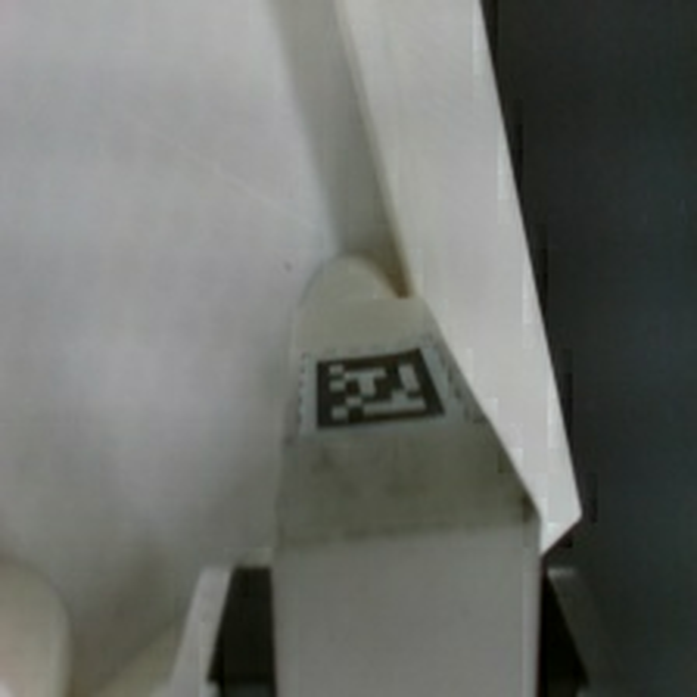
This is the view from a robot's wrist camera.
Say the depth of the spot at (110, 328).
Depth: 138 mm.
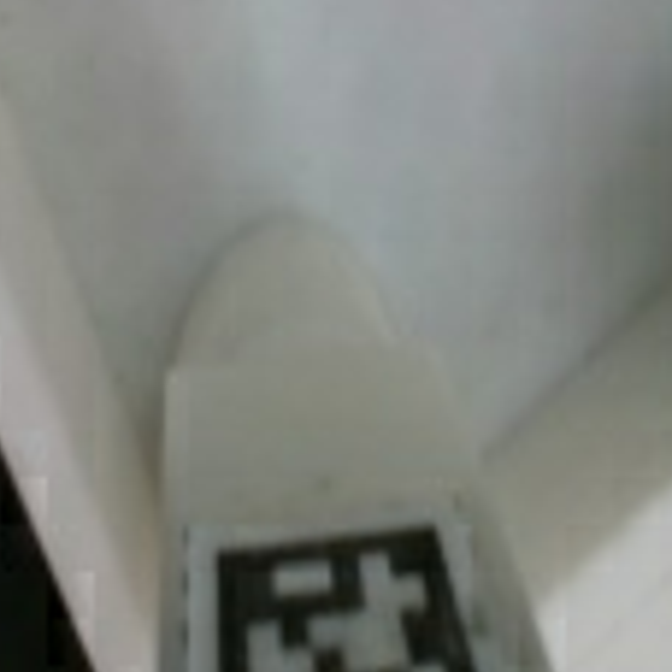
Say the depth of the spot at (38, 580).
Depth: 136 mm.
